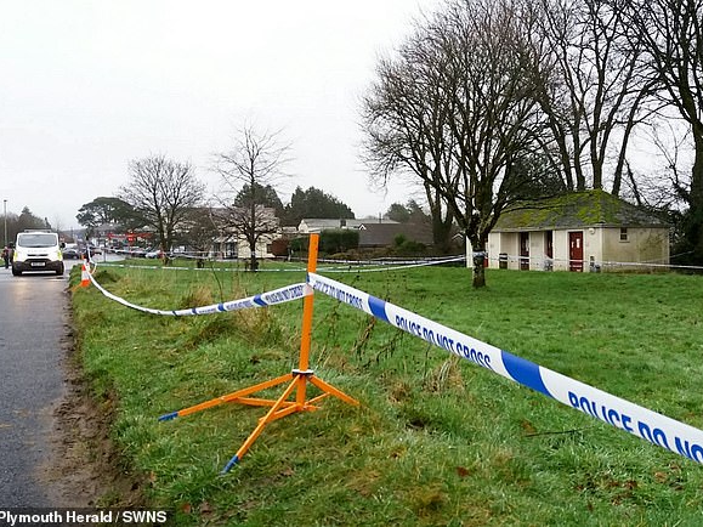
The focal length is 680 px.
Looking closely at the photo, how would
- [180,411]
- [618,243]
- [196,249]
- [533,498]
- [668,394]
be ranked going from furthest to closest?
[196,249] > [618,243] > [668,394] > [180,411] > [533,498]

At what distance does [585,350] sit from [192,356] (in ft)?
24.8

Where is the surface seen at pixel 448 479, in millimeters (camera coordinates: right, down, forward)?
(485, 1074, 3361)

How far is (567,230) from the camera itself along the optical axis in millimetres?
37621

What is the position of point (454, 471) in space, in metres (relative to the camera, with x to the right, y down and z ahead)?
(0.53, 1.07, 3.46)

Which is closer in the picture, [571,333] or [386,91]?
[571,333]

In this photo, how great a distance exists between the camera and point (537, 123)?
82.1 feet

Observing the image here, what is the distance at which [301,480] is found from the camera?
11.6ft

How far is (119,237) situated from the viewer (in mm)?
58213

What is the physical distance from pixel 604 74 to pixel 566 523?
39.0 metres

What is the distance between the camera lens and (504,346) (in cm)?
1183

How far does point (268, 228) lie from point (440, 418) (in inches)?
1437

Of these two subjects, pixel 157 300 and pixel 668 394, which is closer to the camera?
pixel 668 394

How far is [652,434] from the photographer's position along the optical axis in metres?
2.28

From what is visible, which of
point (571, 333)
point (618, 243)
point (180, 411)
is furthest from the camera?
point (618, 243)

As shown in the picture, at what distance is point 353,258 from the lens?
119 feet

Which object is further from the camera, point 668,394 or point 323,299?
point 323,299

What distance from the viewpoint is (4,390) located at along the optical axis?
636 cm

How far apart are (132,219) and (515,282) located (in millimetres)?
39353

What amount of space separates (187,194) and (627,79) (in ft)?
116

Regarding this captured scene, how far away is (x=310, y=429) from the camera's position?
4.20m

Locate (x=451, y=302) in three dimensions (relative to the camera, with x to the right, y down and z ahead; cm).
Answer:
(300, 119, 2032)

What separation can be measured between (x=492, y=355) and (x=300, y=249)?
43.0 metres
